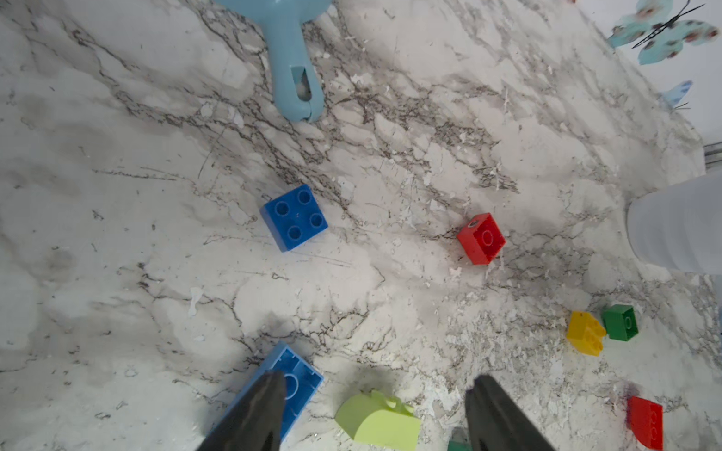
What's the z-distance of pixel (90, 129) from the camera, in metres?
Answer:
0.177 m
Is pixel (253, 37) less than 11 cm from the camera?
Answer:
No
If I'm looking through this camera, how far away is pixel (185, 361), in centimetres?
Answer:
18.5 cm
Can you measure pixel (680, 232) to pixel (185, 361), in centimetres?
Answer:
53.2 cm
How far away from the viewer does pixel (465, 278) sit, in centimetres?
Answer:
28.4 cm
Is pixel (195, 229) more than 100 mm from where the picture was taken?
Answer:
Yes
